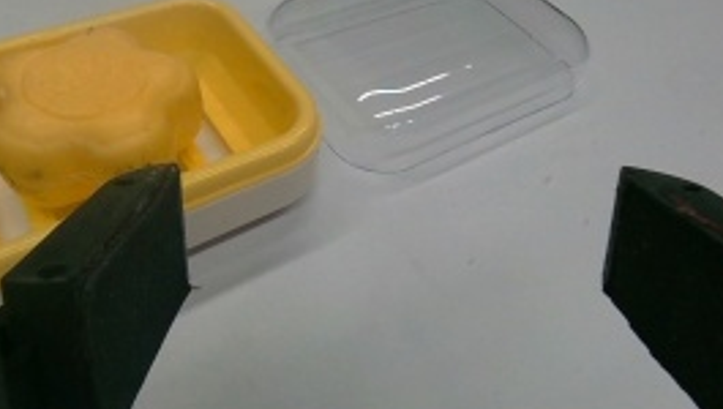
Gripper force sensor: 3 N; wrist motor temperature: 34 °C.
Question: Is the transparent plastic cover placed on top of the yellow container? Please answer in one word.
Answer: No

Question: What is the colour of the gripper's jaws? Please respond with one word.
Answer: Black

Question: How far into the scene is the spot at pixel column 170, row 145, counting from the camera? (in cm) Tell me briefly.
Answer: Roughly 17.5 cm.

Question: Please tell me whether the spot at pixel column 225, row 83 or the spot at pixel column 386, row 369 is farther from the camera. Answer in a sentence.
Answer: That would be the spot at pixel column 225, row 83.

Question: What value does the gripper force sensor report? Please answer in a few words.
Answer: 3 N

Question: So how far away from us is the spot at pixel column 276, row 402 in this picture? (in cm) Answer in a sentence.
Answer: I'd estimate 16.9 cm.

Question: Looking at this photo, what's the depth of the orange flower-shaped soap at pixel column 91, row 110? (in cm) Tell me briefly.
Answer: 16.5 cm or so.

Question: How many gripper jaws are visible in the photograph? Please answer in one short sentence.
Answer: Two gripper jaws are visible.

